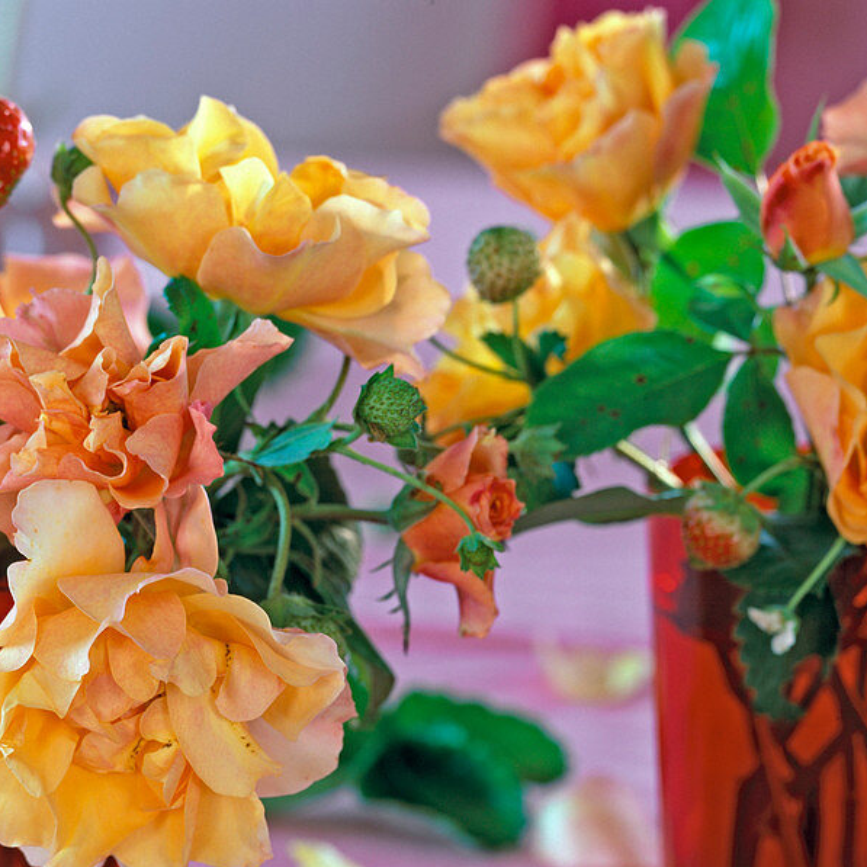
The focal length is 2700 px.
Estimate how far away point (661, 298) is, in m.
0.678
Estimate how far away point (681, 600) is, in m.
0.685
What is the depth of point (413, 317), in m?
0.576
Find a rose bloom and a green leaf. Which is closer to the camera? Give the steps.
Rose bloom: pixel (129, 700), depth: about 52.6 cm
Green leaf: pixel (628, 388), depth: about 62.8 cm
Depths: 52.6 < 62.8
Closer to the camera: rose bloom
